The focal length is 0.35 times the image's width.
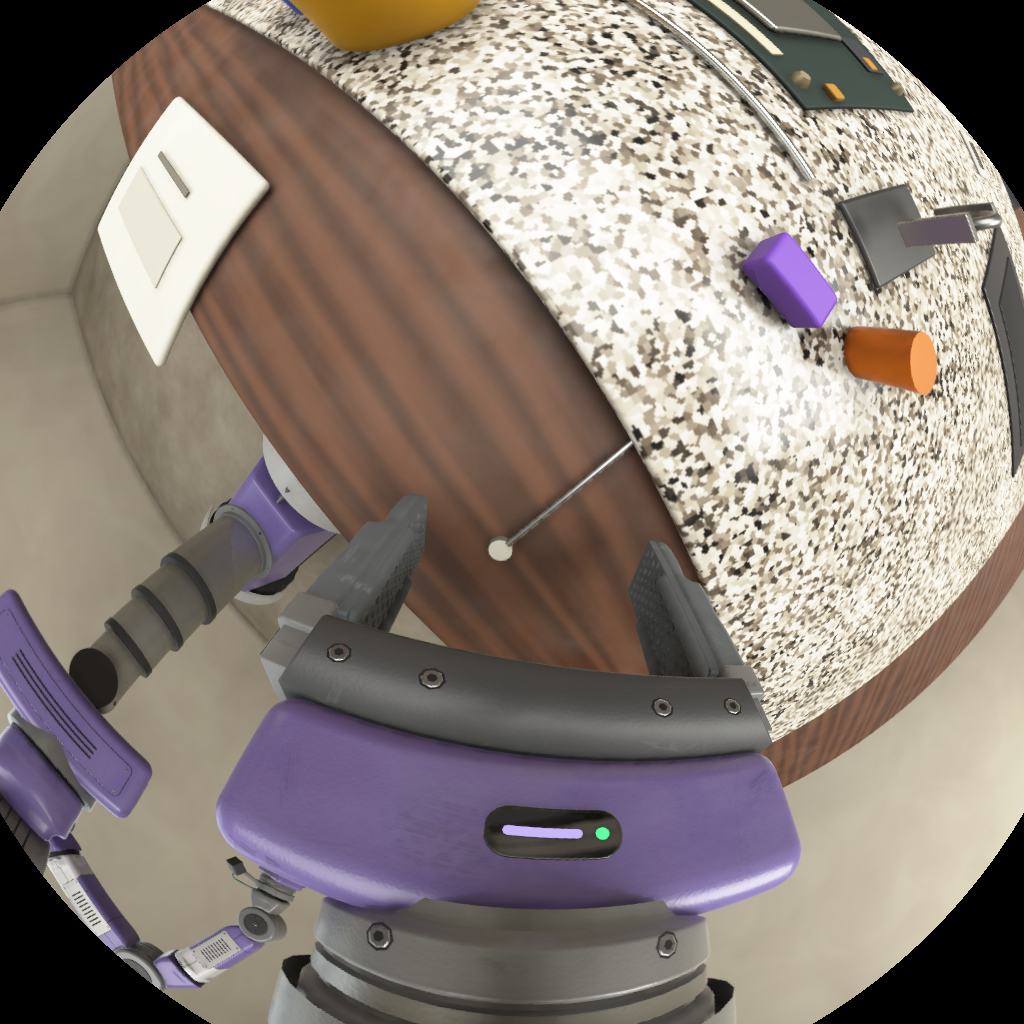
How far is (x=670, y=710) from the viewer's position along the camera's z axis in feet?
0.184

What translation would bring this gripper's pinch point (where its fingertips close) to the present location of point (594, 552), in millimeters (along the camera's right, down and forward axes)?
(33, 6, 28)

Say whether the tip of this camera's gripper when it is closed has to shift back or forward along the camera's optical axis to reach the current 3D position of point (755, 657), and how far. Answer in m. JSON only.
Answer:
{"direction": "forward", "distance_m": 0.041}

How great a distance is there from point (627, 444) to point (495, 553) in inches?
3.29

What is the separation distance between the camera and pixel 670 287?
113 millimetres

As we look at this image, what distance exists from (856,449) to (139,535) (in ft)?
6.677

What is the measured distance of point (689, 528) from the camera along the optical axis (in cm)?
15.7

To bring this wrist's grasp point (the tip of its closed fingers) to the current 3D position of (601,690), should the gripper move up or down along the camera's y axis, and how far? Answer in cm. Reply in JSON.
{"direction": "down", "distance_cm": 1.8}

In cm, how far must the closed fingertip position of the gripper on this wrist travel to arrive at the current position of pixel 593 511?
3.8

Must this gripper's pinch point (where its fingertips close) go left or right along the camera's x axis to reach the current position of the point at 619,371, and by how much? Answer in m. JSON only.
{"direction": "right", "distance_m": 0.033}

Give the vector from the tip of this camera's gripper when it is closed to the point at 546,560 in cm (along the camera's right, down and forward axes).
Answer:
(0.8, 1.0, 3.2)

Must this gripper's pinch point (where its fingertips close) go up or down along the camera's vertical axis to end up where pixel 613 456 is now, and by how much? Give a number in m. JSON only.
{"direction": "up", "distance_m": 0.040}

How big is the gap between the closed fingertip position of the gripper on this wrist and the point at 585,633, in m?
0.086

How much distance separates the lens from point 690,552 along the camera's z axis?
0.164 meters

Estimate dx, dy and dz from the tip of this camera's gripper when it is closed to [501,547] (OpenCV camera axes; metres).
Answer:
(-0.015, 0.003, 0.026)

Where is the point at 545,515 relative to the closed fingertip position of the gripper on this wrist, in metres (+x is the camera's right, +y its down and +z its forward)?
(0.006, -0.013, 0.016)

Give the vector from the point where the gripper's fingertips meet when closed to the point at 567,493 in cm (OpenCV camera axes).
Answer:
(1.6, -2.4, 1.1)

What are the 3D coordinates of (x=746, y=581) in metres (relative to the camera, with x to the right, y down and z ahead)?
(0.131, 0.039, 0.167)

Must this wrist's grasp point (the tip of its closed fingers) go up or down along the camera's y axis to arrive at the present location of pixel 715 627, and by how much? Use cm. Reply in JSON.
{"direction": "down", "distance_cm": 2.1}

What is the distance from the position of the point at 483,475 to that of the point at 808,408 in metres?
0.165
